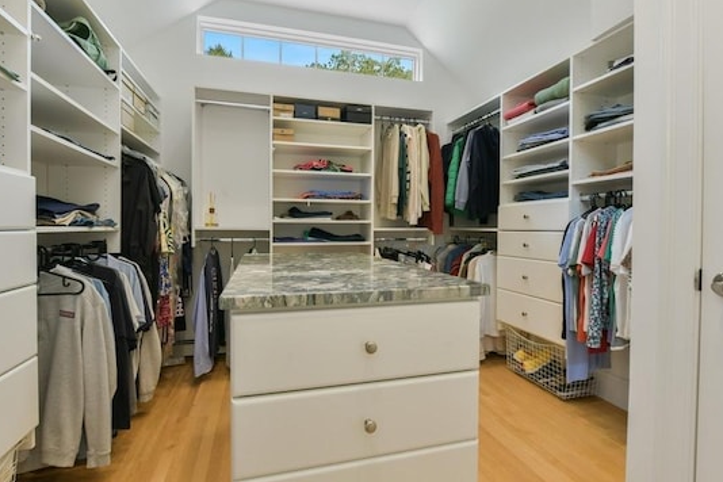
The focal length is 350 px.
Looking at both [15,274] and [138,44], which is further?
[138,44]

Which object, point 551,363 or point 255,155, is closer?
point 551,363

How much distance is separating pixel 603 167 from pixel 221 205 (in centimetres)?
286

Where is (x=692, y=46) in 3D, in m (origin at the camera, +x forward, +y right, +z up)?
(1.09, 1.01, 0.60)

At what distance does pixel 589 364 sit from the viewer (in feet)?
7.26

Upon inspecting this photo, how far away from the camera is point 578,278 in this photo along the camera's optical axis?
7.01 ft

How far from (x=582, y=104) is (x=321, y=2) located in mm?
2290

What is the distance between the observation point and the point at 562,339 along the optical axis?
223cm

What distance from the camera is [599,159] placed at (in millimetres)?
2260

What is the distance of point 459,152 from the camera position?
10.3ft

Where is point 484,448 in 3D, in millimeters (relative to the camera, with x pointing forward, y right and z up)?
(1830, 611, -1039)

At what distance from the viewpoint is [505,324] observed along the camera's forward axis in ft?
9.23

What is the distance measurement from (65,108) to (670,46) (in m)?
2.42

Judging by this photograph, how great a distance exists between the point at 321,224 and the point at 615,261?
2.16 metres

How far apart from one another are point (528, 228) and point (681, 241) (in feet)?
4.67

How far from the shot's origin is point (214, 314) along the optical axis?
2.65m

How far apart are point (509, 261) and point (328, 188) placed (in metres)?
1.66

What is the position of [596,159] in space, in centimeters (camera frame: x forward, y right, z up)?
(225, 147, 52)

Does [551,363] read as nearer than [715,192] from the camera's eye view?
No

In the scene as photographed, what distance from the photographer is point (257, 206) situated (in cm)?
311

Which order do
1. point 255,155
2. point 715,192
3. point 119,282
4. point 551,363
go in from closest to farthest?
point 715,192
point 119,282
point 551,363
point 255,155

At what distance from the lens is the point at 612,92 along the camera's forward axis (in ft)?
7.19

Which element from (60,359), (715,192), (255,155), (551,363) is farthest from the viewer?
(255,155)
